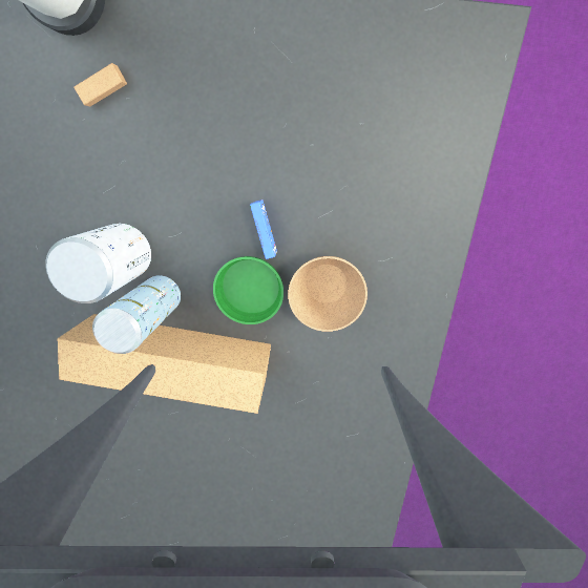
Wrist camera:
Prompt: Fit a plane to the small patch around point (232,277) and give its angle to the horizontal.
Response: ~0°

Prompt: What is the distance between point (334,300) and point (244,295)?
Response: ~123 millimetres

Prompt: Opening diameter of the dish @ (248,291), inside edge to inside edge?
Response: ~87 millimetres

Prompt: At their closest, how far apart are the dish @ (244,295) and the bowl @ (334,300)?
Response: ~14 millimetres

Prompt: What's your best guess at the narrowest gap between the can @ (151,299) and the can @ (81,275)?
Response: ~11 millimetres

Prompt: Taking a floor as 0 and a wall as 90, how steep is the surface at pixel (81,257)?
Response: ~0°

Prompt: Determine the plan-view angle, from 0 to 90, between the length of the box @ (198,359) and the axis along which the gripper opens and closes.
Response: ~9°

